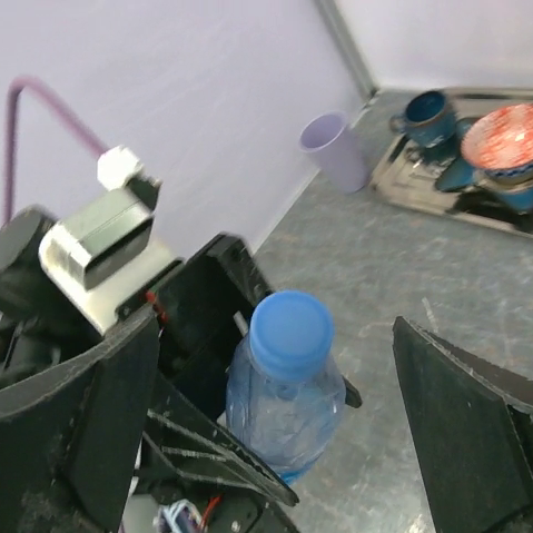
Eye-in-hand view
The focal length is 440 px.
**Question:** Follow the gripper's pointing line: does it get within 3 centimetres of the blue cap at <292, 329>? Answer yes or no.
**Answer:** Yes

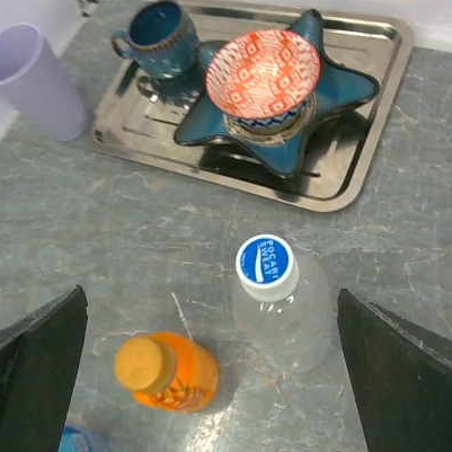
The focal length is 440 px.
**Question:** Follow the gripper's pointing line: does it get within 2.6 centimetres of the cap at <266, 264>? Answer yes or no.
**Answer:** No

